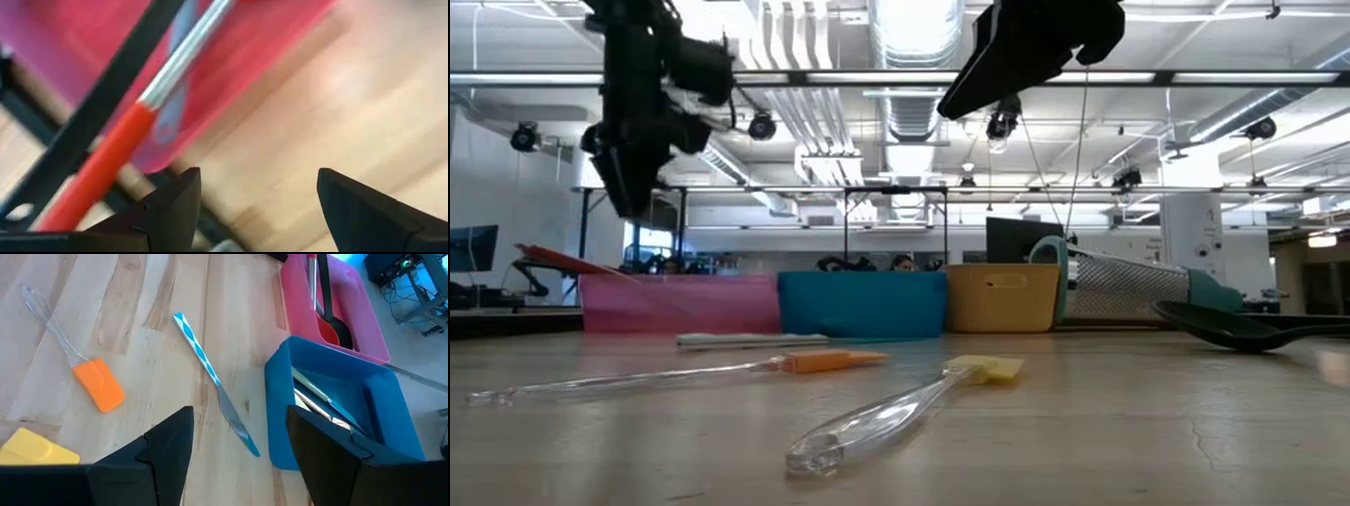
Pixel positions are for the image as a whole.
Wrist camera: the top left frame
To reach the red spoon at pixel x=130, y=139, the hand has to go left.
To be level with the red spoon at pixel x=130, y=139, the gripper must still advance 0.06 m.
